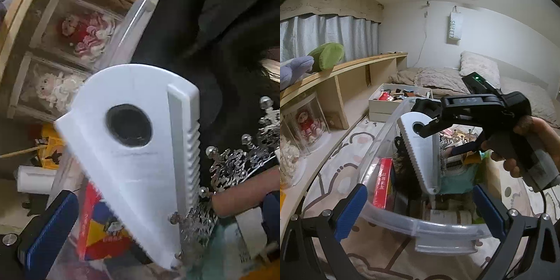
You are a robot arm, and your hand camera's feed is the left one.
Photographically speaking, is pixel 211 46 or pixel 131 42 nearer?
pixel 211 46

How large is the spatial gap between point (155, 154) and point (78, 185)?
0.107 m

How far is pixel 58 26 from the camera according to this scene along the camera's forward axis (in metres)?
0.483

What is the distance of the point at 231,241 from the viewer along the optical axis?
122 mm

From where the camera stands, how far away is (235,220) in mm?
126

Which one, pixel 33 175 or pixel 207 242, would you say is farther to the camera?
pixel 33 175

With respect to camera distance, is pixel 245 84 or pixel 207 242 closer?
pixel 245 84

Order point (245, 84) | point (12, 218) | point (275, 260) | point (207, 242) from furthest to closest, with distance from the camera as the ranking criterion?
point (12, 218)
point (207, 242)
point (245, 84)
point (275, 260)

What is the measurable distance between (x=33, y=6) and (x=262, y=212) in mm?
499

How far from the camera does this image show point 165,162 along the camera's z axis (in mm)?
122

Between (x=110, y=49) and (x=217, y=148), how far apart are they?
112 mm

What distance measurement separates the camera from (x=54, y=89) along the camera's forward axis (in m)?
0.520

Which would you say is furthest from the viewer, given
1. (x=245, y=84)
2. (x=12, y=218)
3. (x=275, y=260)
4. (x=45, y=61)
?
(x=12, y=218)

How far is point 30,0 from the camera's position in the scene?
311 millimetres

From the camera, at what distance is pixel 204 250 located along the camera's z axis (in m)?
0.135

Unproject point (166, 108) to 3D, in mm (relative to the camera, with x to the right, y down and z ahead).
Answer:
(13, -15, 104)

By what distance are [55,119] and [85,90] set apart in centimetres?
45.3

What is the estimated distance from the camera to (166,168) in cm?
12.3

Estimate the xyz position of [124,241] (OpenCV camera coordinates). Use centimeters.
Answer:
(-2.0, 11.2, 22.3)

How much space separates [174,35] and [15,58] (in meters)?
0.444

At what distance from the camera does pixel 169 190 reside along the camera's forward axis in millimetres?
129

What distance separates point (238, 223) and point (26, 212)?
700mm

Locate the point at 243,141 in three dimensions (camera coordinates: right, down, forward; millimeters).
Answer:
(59, 1, 116)
